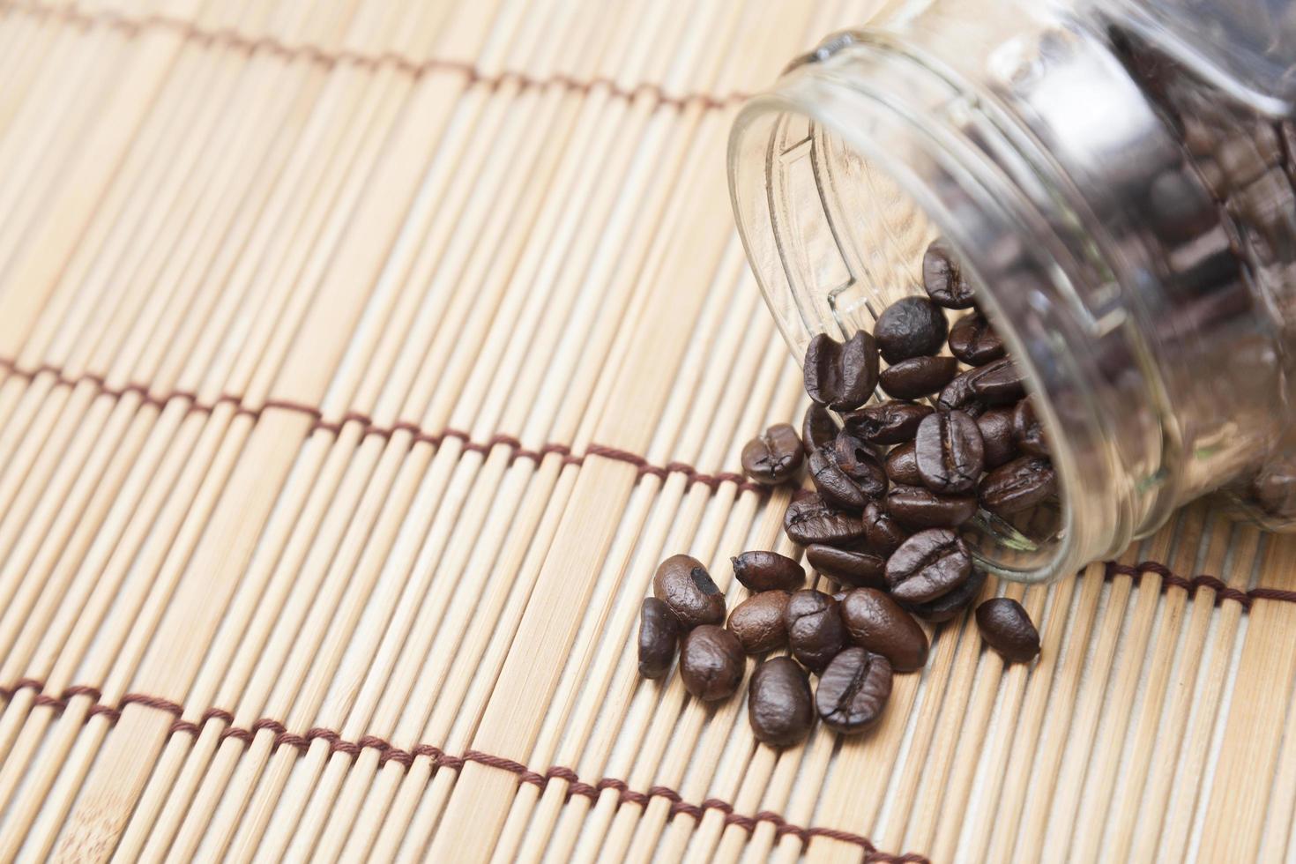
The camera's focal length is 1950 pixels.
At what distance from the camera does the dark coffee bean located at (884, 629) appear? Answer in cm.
22.4 centimetres.
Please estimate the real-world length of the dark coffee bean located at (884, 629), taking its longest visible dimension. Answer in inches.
0.5 inches.
